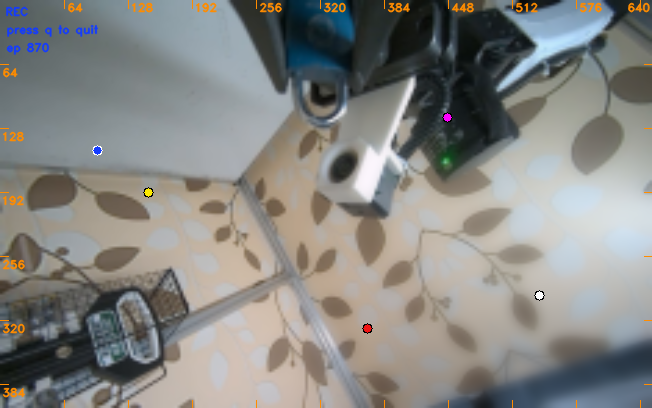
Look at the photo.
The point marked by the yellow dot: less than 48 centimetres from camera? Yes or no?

no

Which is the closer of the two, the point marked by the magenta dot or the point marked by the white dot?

the point marked by the magenta dot

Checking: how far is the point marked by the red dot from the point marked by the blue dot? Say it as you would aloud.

eighty-six centimetres

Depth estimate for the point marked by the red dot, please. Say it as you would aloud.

seventy-six centimetres

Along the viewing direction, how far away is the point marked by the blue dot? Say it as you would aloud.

fifty-two centimetres

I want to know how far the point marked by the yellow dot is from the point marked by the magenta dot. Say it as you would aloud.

seventy-five centimetres

